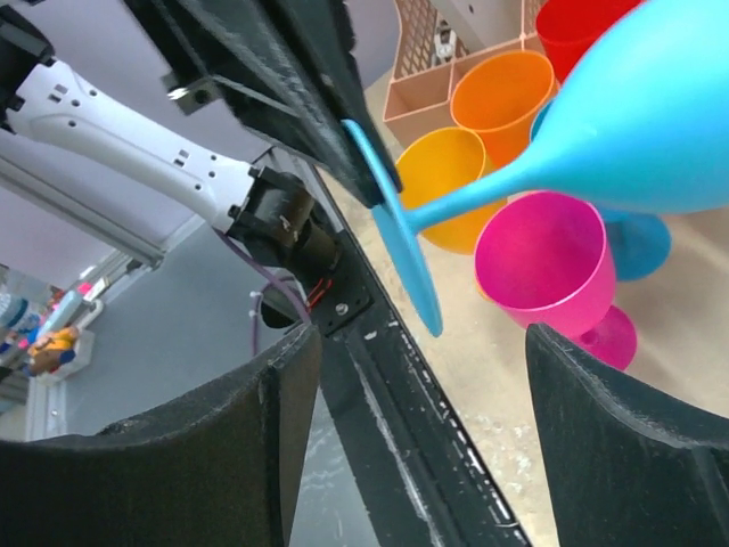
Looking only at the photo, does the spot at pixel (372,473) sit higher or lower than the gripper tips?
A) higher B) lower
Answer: B
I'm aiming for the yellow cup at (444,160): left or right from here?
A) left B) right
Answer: B
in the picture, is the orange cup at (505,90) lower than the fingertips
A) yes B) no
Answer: B
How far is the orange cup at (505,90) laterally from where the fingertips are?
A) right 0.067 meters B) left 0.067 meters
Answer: A
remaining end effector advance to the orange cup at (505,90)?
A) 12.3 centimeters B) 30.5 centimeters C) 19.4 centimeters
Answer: B
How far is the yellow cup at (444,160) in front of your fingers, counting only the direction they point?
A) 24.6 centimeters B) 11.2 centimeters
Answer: A
